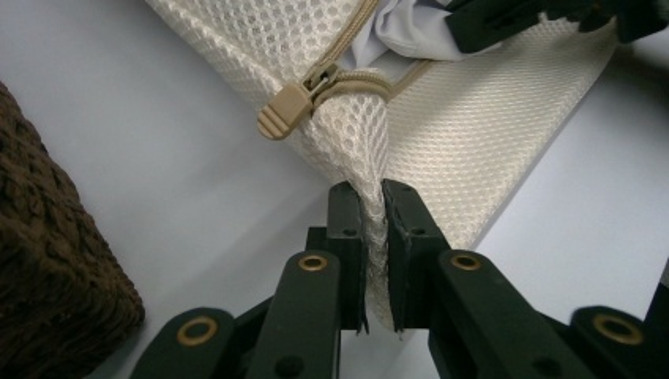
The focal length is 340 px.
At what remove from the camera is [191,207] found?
0.435ft

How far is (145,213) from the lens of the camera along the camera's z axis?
0.130 m

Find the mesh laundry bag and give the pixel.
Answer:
[474,135]

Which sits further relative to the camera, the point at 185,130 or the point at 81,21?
the point at 81,21

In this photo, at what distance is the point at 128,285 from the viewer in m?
0.108

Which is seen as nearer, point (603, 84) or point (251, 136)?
point (251, 136)

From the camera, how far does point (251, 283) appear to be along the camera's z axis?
11.9 centimetres

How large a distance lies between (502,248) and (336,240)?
9.2 centimetres

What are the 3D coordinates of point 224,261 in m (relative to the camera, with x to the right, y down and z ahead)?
(-0.039, 0.026, 0.122)

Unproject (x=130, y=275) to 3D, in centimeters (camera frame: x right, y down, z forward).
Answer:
(-7.1, 3.0, 11.7)

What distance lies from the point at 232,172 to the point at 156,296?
0.177 feet

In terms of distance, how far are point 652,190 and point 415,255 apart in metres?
0.153

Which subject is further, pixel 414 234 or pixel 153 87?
pixel 153 87

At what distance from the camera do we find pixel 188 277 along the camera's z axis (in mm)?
118

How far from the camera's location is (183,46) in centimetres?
18.1

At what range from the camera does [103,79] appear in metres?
0.165

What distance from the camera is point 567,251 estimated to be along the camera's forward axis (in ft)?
0.444

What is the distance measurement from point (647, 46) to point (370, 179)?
244mm
